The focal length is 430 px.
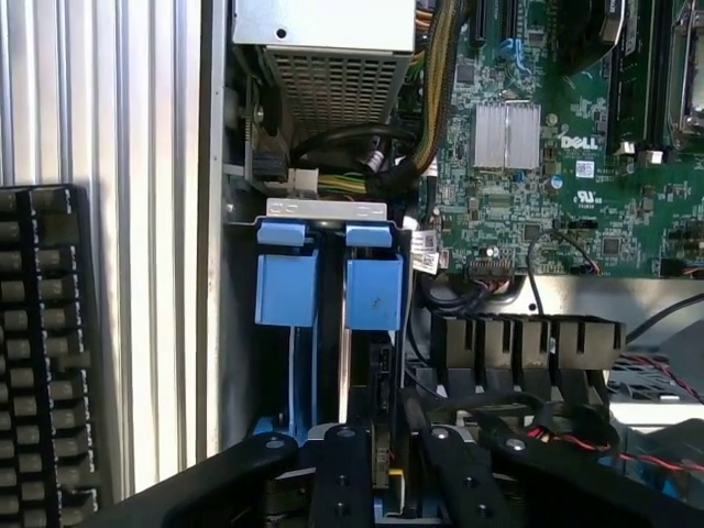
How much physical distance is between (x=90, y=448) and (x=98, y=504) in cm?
4.4

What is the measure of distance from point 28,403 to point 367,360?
9.94 inches

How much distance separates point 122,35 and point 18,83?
0.081 meters

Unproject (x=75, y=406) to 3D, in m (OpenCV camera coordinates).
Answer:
(-0.187, 0.093, 0.289)

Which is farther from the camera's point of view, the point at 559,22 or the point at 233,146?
the point at 559,22

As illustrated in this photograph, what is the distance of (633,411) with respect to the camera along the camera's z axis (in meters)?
0.231

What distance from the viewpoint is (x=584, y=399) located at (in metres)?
0.228

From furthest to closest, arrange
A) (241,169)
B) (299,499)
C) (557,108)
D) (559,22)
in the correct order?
(557,108)
(559,22)
(241,169)
(299,499)

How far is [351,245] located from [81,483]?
0.280 meters

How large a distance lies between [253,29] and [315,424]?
168 mm

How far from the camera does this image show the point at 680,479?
18.7cm

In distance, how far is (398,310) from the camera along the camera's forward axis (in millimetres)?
163

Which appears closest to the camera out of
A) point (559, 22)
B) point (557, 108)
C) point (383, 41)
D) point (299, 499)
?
point (299, 499)

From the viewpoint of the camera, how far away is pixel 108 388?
1.048 feet

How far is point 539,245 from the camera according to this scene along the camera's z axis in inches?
11.97

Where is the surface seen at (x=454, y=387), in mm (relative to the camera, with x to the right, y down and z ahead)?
(54, 62, 226)

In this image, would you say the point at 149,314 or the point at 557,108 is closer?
the point at 557,108

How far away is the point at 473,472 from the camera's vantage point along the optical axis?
8.6 cm

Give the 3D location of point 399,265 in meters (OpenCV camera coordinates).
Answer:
(0.018, -0.001, 0.162)

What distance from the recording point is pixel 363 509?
74 mm

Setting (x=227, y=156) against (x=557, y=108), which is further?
(x=557, y=108)

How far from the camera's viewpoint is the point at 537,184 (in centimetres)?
30.1

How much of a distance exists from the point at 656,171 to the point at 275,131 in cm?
27.5
